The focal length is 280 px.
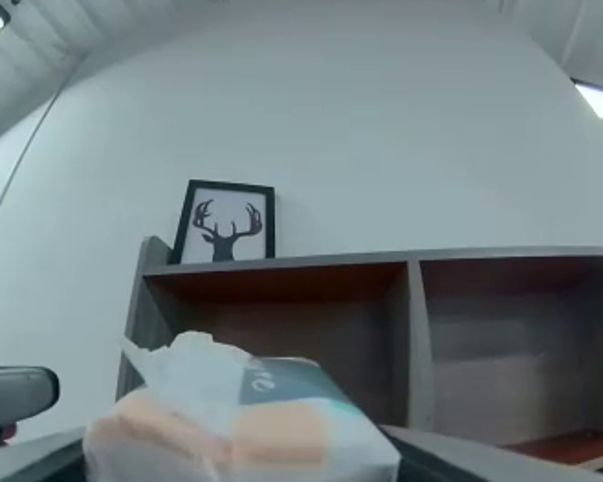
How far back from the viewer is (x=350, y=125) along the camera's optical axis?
0.570 meters

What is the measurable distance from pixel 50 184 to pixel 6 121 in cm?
152.5

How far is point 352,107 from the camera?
59.7 cm

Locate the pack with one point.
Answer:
[242,464]

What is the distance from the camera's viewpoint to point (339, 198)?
19.16 inches

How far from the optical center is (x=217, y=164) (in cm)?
56.7

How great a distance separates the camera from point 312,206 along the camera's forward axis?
48.5 centimetres

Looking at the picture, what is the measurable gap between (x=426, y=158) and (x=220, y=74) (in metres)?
0.610

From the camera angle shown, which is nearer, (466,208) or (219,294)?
(219,294)

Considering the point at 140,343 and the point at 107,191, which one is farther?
the point at 107,191

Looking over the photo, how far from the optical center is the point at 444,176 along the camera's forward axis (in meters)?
0.487

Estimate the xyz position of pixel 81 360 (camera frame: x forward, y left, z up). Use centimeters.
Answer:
(39.4, 42.4, -22.3)

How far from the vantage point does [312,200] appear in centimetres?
49.1

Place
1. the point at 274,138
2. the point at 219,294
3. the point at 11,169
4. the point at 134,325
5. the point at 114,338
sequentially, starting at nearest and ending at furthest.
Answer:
the point at 134,325, the point at 219,294, the point at 114,338, the point at 274,138, the point at 11,169

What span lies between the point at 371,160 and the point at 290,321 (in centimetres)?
32.7

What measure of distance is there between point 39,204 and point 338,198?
0.902 metres

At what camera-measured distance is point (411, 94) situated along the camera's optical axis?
0.601 meters

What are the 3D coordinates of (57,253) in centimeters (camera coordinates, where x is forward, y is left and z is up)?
(53.3, 60.8, -0.7)
